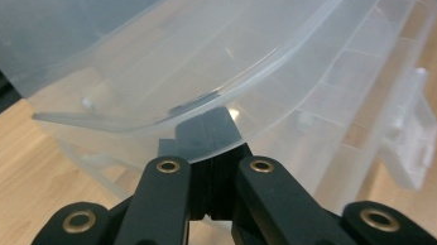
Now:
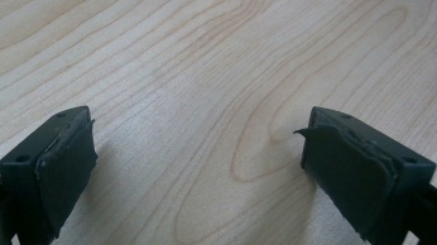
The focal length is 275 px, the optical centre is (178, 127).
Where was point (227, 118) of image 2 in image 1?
out of view
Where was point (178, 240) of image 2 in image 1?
out of view
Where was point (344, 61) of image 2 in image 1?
out of view
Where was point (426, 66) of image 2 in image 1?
out of view
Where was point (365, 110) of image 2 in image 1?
out of view
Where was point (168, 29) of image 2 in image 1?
out of view
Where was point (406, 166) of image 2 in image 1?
on the gripper
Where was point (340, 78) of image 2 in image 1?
out of view
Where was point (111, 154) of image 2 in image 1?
out of view
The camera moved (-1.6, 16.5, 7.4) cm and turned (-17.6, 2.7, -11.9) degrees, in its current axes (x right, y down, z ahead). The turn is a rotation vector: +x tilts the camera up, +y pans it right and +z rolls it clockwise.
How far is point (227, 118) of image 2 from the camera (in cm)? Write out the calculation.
In image 1: out of view, so can't triangulate
Depth ≈ 11.0 cm
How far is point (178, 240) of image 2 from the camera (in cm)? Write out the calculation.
In image 1: out of view, so can't triangulate
Depth ≈ 9.1 cm
